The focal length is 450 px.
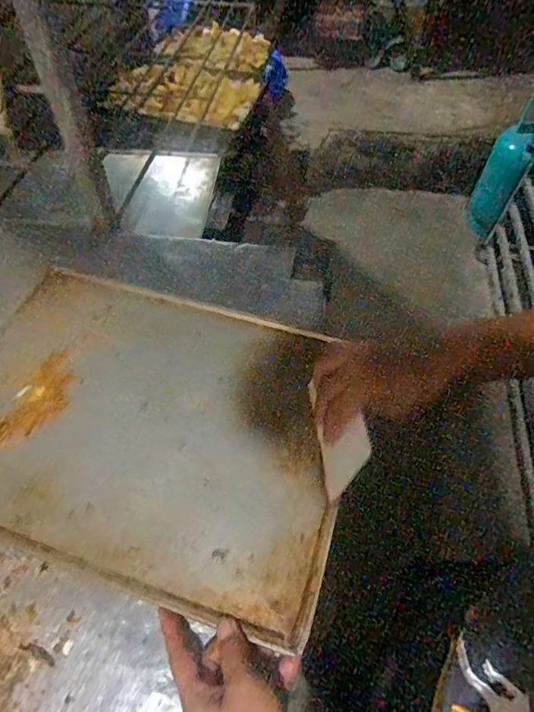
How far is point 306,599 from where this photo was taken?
374 millimetres

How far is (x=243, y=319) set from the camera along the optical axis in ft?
1.856

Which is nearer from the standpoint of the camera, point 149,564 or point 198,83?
point 149,564

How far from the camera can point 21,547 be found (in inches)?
15.91

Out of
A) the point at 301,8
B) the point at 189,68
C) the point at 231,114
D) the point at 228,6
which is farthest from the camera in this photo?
the point at 301,8

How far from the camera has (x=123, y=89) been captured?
1.317 metres

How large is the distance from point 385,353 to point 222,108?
1.206 m

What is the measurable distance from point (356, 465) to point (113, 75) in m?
1.379

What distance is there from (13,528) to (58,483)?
0.172ft

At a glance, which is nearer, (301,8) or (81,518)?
(81,518)

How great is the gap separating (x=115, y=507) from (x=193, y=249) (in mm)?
379

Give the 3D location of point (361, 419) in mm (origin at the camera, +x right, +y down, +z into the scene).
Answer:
(94, 63, 442)

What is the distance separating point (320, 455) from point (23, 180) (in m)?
0.559

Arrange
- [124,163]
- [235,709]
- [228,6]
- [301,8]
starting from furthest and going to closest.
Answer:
[301,8] → [228,6] → [124,163] → [235,709]

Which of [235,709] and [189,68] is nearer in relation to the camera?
[235,709]

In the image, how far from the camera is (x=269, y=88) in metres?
2.042

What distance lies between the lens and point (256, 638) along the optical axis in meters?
0.353

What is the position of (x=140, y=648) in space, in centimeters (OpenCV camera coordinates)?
(-10.4, 24.0, 36.6)

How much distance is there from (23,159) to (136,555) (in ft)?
1.787

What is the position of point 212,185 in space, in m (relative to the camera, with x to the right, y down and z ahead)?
(-0.113, -0.349, 0.912)

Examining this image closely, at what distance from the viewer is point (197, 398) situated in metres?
0.497

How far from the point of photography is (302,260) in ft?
2.060

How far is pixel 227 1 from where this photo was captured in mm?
1647
